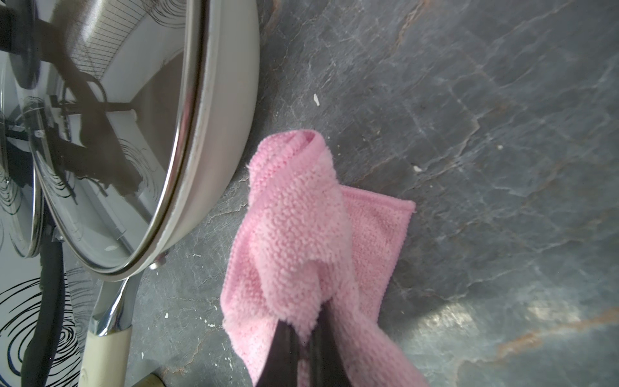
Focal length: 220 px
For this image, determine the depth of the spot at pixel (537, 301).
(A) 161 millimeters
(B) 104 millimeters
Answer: B
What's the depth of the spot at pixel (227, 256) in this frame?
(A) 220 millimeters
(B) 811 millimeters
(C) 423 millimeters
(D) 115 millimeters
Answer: A
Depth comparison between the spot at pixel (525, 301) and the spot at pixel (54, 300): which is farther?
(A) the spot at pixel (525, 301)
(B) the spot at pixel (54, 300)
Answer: B
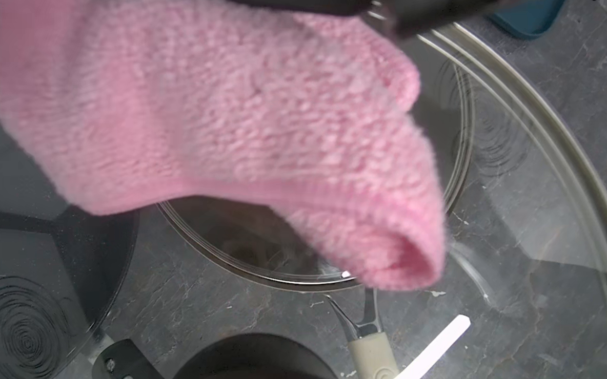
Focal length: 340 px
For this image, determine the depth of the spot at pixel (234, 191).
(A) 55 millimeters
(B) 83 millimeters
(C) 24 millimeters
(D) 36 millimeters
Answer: B
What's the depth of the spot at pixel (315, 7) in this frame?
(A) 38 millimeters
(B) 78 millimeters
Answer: B
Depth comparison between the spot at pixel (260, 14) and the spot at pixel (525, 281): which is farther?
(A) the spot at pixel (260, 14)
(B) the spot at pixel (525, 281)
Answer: B
